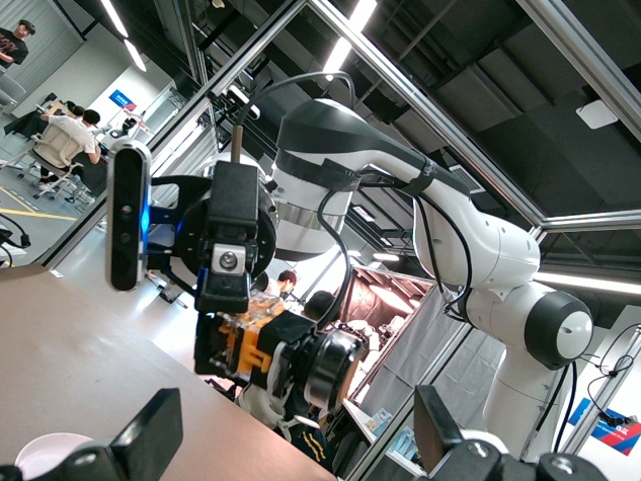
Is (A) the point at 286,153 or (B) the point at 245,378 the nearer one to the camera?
(B) the point at 245,378

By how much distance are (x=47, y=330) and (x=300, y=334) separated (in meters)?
0.836

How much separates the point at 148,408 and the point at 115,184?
14.3 cm

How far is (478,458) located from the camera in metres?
0.099

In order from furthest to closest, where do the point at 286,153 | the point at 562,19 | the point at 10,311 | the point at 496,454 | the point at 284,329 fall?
the point at 10,311 > the point at 562,19 > the point at 286,153 > the point at 284,329 > the point at 496,454

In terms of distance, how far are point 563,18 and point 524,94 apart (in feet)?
7.463

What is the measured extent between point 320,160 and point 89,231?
103.1cm

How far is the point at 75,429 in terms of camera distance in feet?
2.131

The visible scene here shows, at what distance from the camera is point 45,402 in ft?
2.158

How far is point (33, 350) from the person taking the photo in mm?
763

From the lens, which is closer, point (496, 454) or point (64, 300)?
point (496, 454)

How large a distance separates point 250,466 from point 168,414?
0.990 m

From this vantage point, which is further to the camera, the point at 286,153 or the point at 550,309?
the point at 550,309

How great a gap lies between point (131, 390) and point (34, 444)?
1.120 feet

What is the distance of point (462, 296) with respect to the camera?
0.562 meters

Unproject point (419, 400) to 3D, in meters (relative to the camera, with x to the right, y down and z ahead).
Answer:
(0.036, 0.058, 0.139)

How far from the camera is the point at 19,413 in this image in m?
0.599

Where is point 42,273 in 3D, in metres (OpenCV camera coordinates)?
(-0.786, 0.094, 1.106)

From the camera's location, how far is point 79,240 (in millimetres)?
1171

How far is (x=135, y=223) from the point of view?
239 mm

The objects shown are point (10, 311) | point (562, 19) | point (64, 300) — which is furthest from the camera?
point (64, 300)

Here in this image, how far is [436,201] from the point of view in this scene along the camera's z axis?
494mm

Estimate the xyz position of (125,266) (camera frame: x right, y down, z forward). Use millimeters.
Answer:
(-122, 16, 245)
